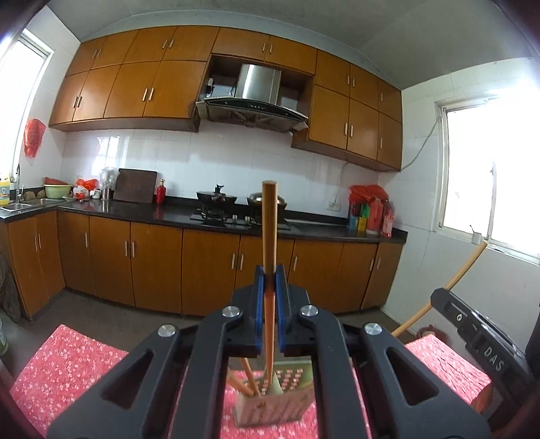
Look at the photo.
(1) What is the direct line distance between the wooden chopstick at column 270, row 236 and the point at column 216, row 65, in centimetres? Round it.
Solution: 199 cm
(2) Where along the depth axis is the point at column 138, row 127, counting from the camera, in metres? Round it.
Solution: 1.49 m
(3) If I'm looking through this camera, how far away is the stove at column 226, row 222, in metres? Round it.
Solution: 1.45 m
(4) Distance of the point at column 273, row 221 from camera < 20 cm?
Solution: Yes
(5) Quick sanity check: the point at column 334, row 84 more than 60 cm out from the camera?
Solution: Yes
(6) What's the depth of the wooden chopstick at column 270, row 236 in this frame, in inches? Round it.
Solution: 4 in
